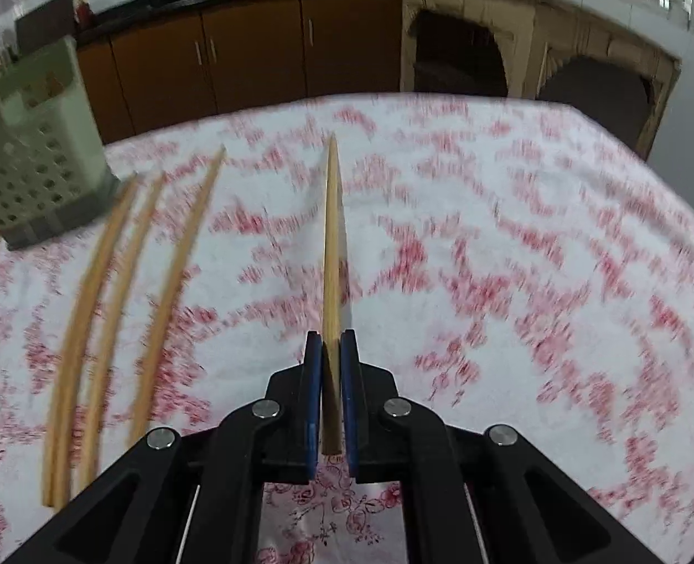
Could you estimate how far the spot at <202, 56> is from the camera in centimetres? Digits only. 100.2
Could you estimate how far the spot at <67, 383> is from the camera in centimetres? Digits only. 12.9
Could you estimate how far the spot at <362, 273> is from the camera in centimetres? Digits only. 18.7
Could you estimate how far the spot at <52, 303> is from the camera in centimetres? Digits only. 16.3
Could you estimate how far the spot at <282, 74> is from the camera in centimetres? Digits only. 116.3
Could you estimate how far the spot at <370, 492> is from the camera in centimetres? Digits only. 11.5
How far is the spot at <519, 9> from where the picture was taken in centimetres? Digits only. 48.8
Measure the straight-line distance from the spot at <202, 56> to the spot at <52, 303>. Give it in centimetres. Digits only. 125.8
